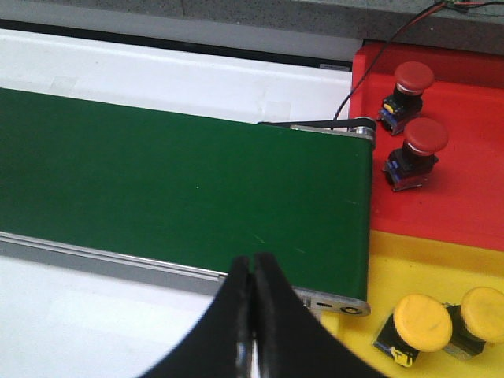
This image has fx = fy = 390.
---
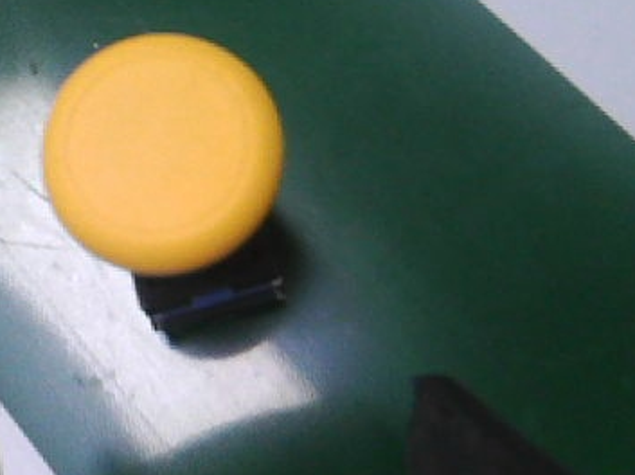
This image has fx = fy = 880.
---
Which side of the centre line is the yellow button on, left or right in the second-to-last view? right
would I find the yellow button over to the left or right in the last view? left
